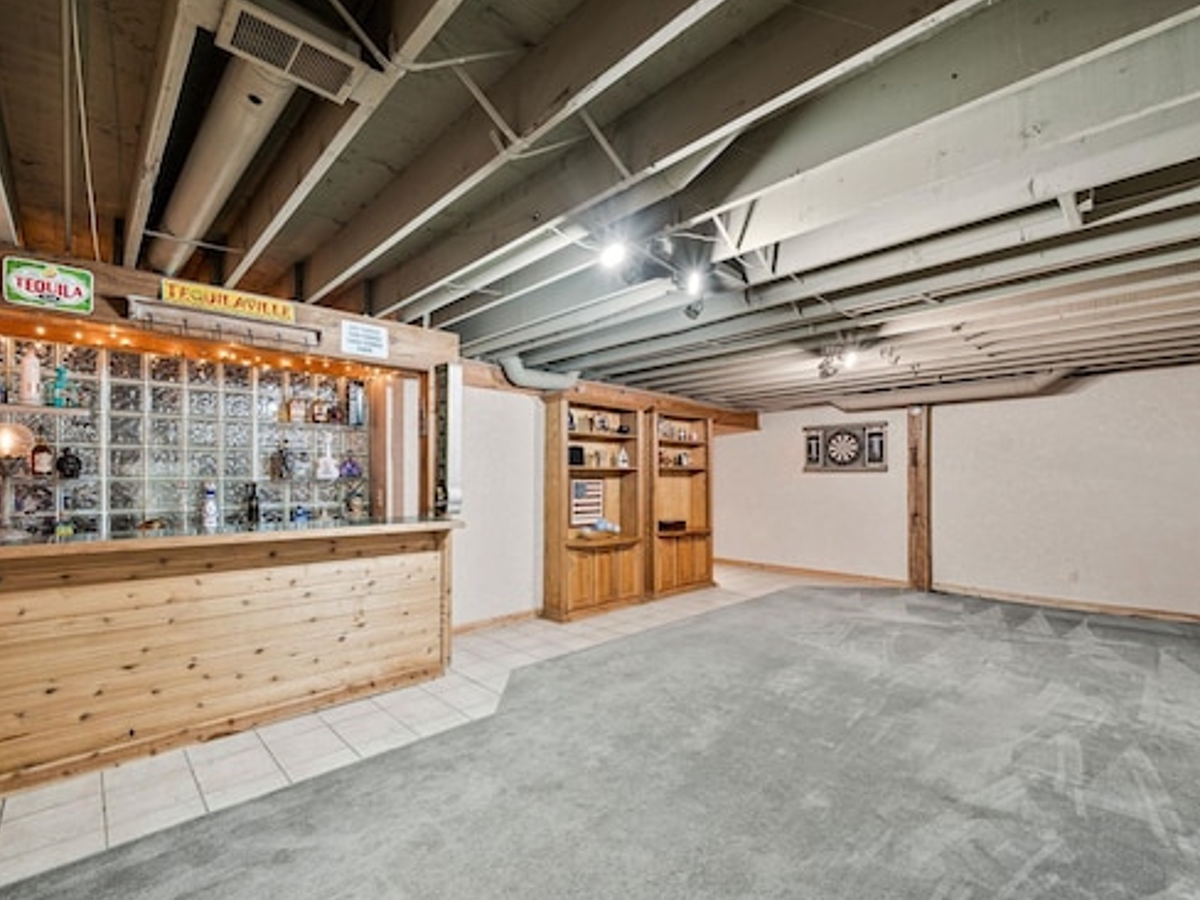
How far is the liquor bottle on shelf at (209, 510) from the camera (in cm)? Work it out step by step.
Endpoints: (210, 482), (210, 533)
Physical span ≈ 33.6 cm
Apparent span = 533 - 482 = 51 px
Focal length ≈ 560 px
Depth = focal length × physical span / apparent span = 560 × 33.6 / 51 = 368.9 cm
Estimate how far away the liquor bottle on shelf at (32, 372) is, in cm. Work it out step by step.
Endpoints: (30, 346), (30, 405)
Physical span ≈ 33.8 cm
Apparent span = 405 - 346 = 59 px
Depth = focal length × physical span / apparent span = 560 × 33.8 / 59 = 320.8 cm
